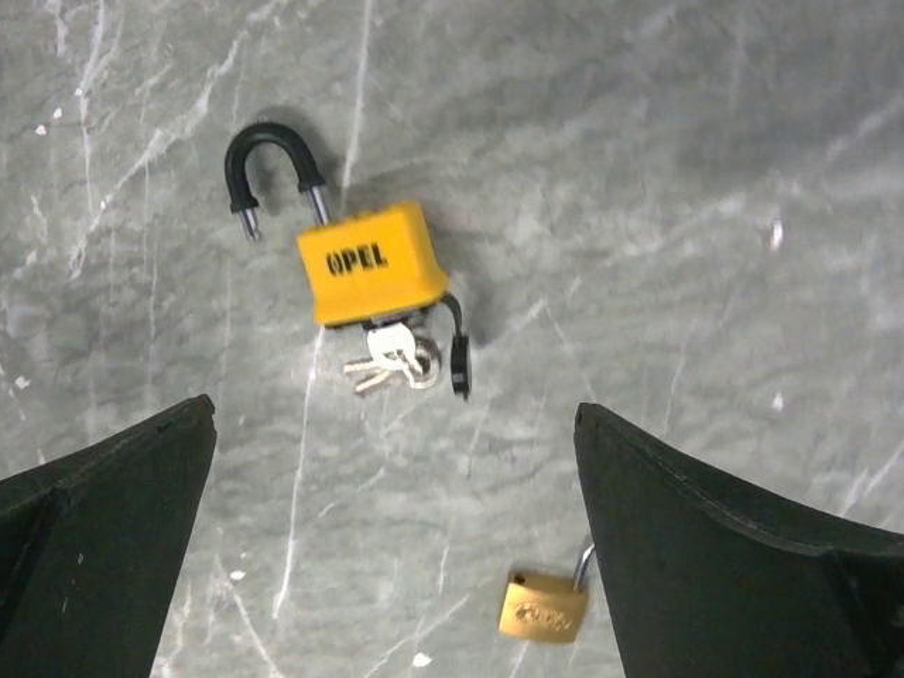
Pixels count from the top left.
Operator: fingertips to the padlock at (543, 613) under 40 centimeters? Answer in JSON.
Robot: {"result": true}
